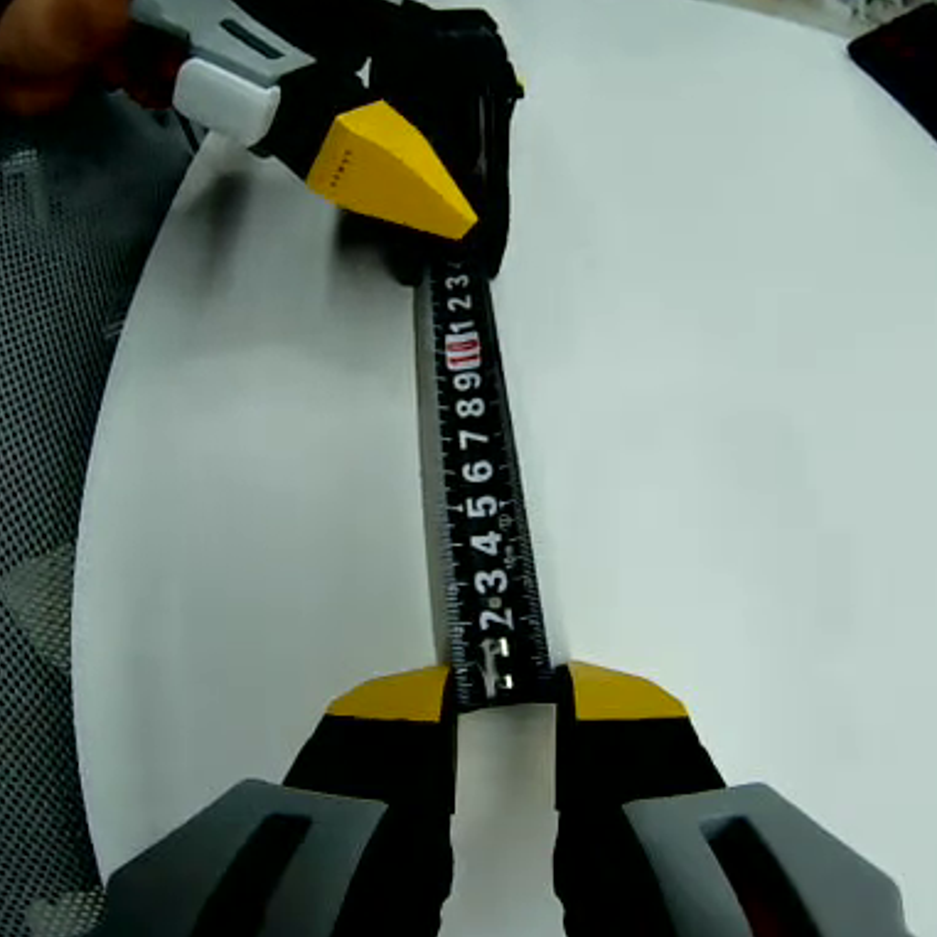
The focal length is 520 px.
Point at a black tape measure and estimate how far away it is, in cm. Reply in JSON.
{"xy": [498, 648], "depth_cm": 10.9}
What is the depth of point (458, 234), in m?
0.150
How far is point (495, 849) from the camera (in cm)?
10.2
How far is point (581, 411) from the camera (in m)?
0.163
